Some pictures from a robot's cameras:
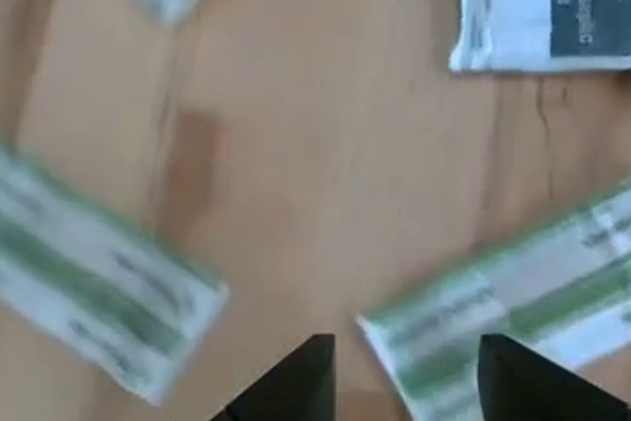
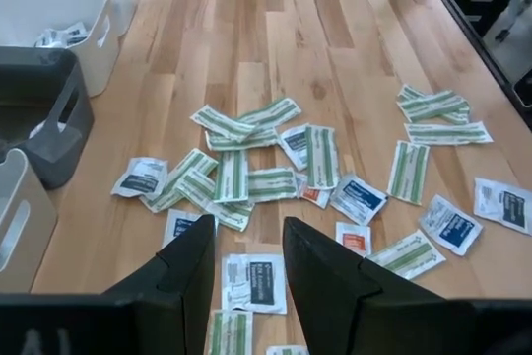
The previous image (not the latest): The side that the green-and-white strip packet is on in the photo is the right.
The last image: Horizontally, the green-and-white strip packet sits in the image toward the right.
